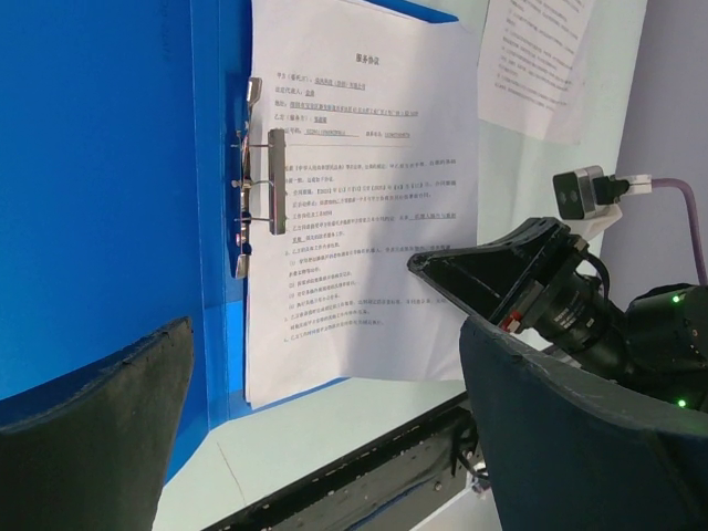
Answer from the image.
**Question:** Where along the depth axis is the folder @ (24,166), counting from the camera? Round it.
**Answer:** 23 cm

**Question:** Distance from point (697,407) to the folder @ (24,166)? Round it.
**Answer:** 45 cm

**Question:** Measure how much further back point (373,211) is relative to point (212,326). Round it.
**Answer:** 8 cm

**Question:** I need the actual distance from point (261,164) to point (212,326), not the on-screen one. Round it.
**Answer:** 12 cm

